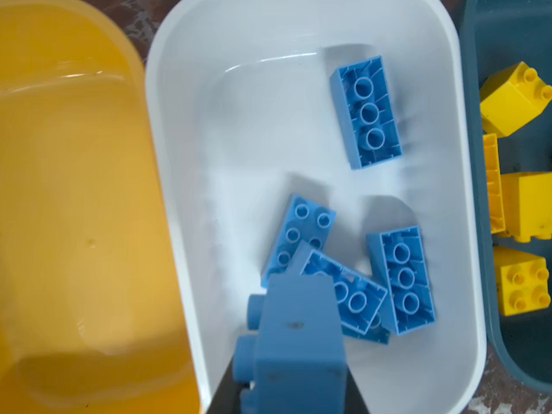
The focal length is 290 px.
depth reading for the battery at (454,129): battery not visible
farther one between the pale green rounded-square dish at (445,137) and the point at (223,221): not in view
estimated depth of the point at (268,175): 0.210 m
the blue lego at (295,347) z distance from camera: 0.063 m
